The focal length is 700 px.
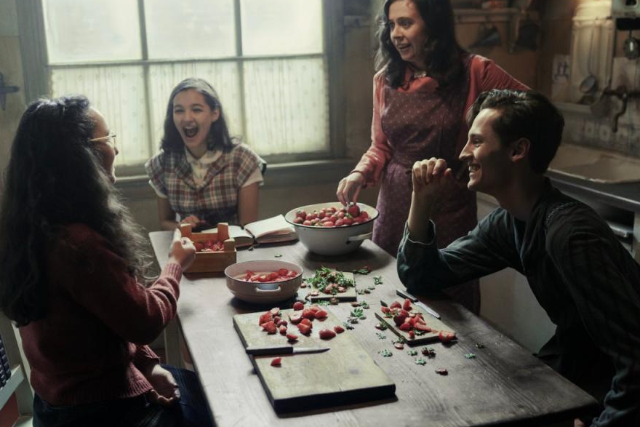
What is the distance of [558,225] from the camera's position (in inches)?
63.0

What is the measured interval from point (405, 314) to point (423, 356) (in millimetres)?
190

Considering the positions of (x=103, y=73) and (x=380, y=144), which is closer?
(x=380, y=144)

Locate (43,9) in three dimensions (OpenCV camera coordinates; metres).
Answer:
(-1.24, -0.91, 3.13)

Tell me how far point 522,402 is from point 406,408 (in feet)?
0.73

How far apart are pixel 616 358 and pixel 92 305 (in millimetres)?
1095

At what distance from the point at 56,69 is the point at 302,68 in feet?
3.92

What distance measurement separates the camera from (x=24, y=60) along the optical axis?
312 centimetres

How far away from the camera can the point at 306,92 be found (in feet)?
12.0

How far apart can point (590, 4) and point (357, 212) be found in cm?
205

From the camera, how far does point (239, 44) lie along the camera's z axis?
3.47 m

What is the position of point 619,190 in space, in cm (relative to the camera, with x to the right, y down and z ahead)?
(117, -9, 276)

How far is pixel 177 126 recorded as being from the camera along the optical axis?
2.79 metres

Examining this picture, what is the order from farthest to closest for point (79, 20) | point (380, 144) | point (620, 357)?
point (79, 20) → point (380, 144) → point (620, 357)

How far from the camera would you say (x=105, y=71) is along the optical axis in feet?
10.8

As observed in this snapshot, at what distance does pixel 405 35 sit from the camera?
248 centimetres

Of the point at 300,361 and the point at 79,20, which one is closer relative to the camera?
the point at 300,361

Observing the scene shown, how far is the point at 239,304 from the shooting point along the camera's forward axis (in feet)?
6.14

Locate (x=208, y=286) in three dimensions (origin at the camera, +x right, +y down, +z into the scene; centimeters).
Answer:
(-32, 21, 202)

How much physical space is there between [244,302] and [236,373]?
41cm

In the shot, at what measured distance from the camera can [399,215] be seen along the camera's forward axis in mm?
2648

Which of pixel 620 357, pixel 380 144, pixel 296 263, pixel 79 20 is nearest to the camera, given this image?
pixel 620 357
